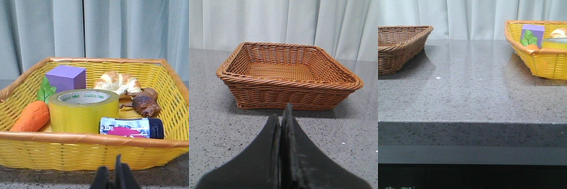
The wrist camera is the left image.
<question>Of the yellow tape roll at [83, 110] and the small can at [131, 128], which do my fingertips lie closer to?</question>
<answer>The small can sits closer.</answer>
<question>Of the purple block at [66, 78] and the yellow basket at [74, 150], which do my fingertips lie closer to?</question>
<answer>The yellow basket sits closer.</answer>
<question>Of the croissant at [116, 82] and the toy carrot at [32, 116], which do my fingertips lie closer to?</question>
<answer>The toy carrot sits closer.</answer>
